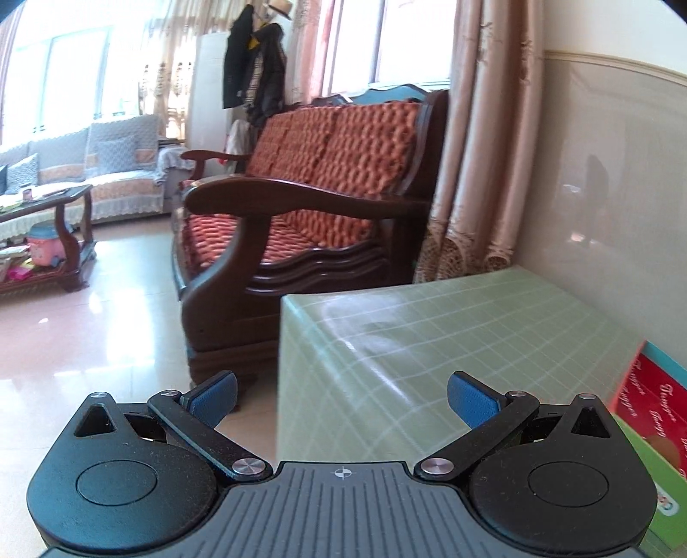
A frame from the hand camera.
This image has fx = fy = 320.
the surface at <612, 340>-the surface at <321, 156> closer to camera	surface at <612, 340>
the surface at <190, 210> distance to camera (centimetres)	50.1
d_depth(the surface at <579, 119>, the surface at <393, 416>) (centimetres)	23.6
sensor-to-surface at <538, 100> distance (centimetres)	50.2
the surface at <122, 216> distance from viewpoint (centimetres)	200.9
